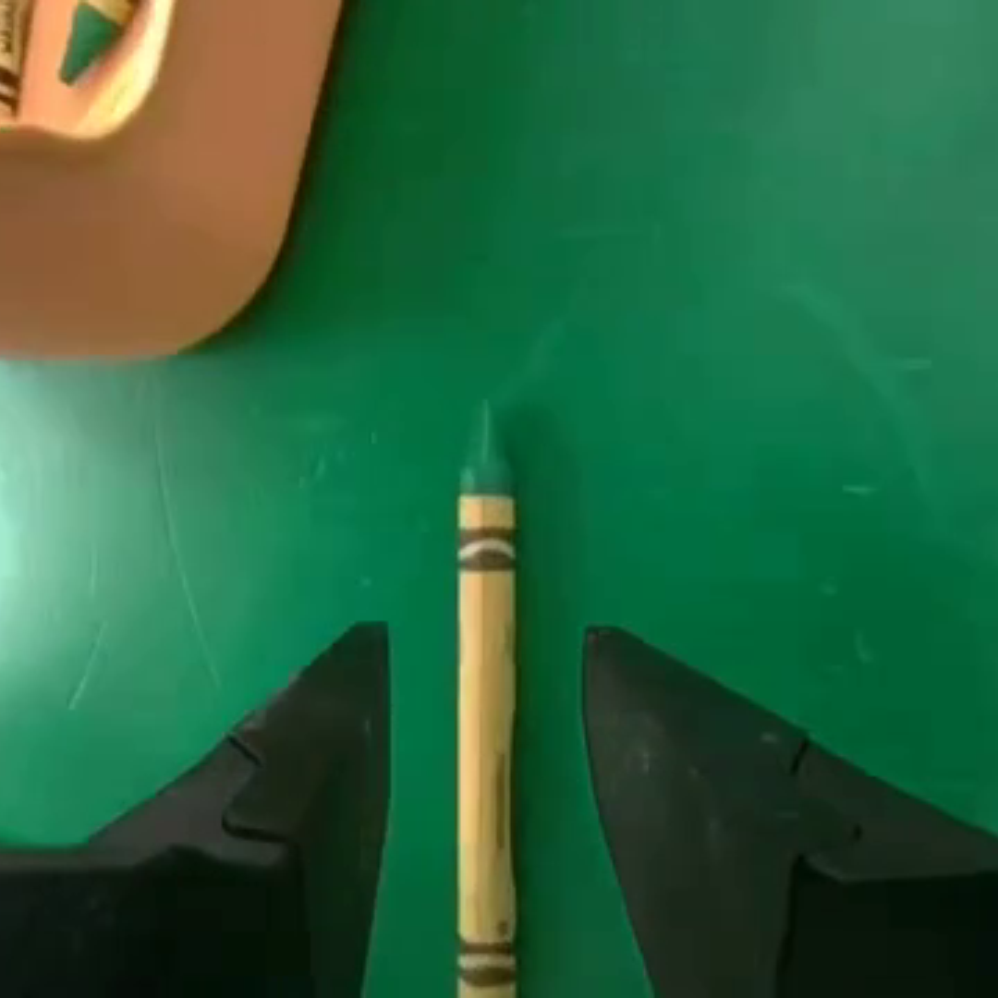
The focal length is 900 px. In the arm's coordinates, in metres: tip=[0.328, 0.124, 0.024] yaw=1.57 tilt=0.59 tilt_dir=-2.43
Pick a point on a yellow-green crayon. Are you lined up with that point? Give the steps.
Yellow-green crayon: at (489, 497)
Where the gripper would land: (552, 648)
Offset right in the picture ≈ -0.007 m
Offset up in the picture ≈ 0.023 m
Picture right, in the arm's axes = (cos(yaw), sin(yaw)) = (cos(1.57), sin(1.57)) = (0.001, 1.000)
Picture up, in the arm's axes = (-sin(yaw), cos(yaw)) = (-1.000, 0.001)
Move = offset right × picture right + offset up × picture up = -0.007 × (0.001, 1.000) + 0.023 × (-1.000, 0.001) = (-0.023, -0.007) m
Goal = tip + move = (0.328, 0.124) + (-0.023, -0.007) = (0.305, 0.117) m
Distance to move = √((-0.023)² + (-0.007)²) = 0.024 m
Lined up (within 0.02 m)? 0.024 ≥ 0.02, so no
